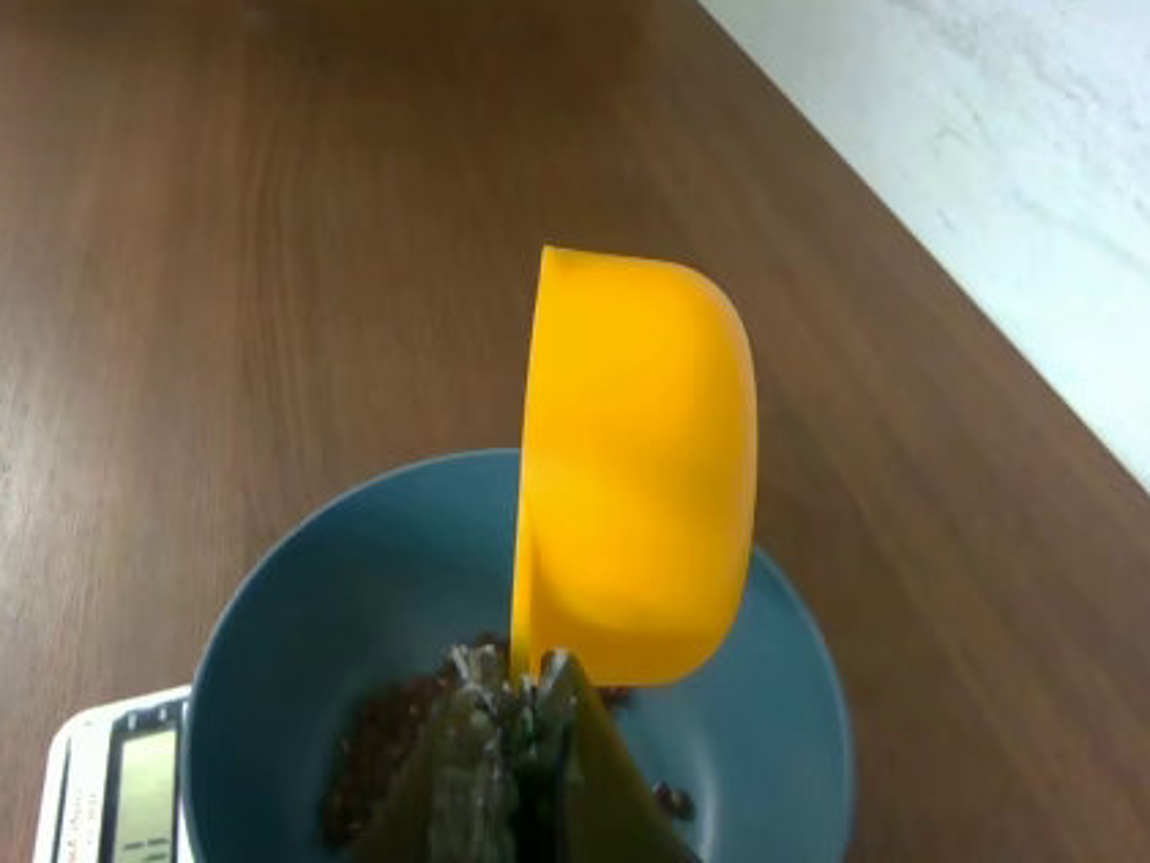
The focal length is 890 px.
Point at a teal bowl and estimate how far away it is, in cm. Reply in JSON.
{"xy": [381, 585], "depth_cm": 28.9}
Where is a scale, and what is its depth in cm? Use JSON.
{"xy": [113, 807], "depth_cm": 28.3}
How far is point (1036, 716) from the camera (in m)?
0.341
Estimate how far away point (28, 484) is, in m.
0.395
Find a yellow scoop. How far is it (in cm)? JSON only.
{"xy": [640, 435], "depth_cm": 11.0}
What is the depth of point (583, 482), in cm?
10.8
